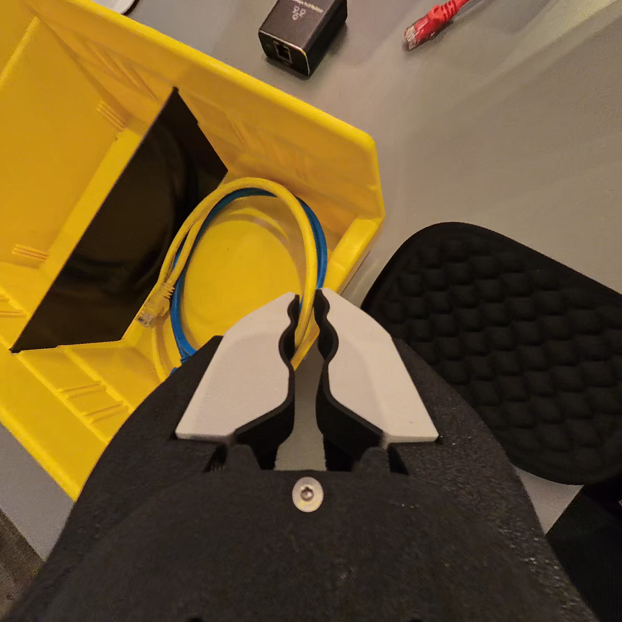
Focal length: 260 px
- more distant of the point at 398,254 / the point at 371,172: point at 398,254
- the point at 244,79 camera depth (mm): 122
- estimated depth of the point at 613,562 (mm): 249
- the point at 587,347 camera depth (mm): 161
- lens-to-point at 451,223 distance (mm): 185
